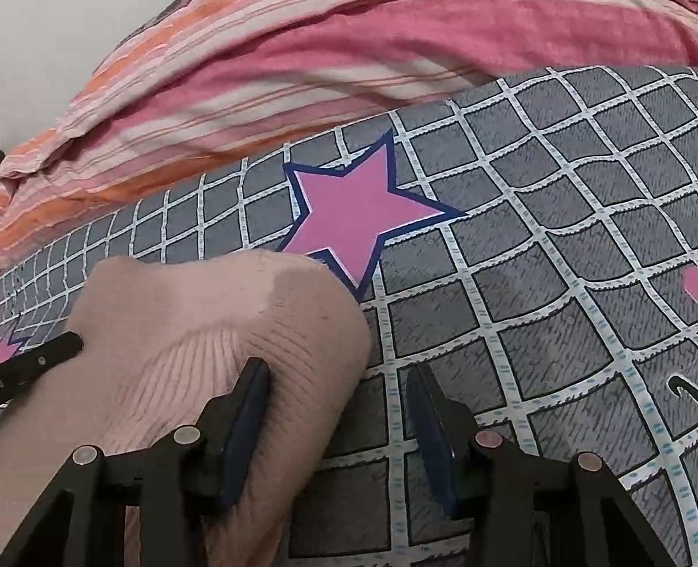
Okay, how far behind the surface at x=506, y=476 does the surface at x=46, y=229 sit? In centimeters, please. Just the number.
32.3

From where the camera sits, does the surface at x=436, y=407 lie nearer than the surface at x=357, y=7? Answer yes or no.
Yes

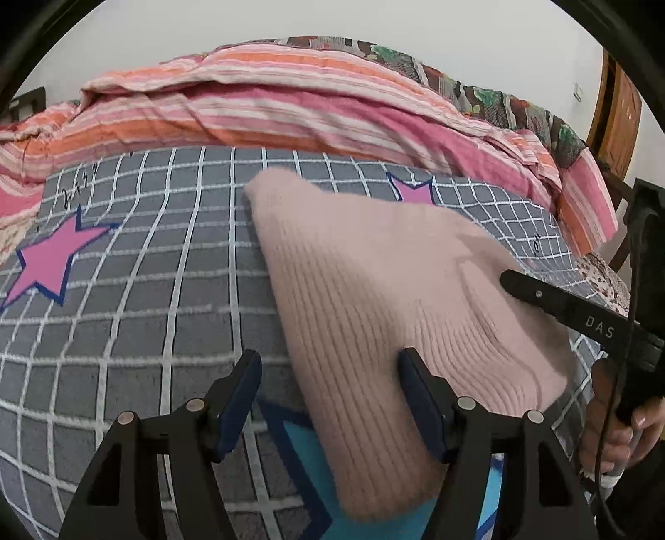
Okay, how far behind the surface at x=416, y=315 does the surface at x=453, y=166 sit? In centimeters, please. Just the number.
24.3

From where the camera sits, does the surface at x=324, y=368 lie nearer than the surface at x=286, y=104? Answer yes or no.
Yes

